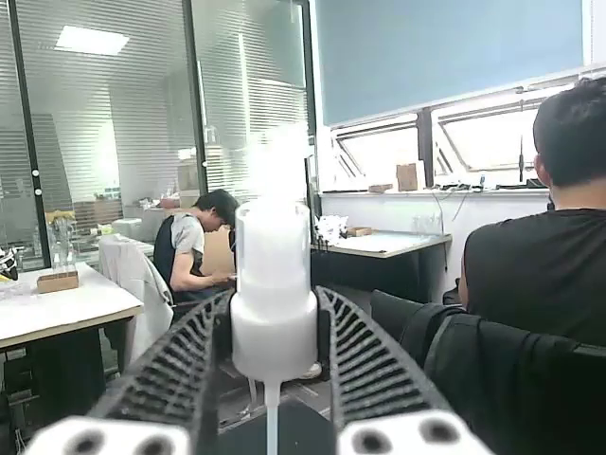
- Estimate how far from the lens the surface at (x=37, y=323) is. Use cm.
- roughly 129.8 cm
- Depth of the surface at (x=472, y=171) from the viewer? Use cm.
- roughly 244.2 cm
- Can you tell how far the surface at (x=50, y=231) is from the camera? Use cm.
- roughly 230.8 cm
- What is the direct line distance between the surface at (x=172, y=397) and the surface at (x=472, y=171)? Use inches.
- roughly 101.9 in
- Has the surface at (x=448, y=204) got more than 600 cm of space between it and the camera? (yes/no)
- no
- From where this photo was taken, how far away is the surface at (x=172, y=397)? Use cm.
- roughly 8.5 cm
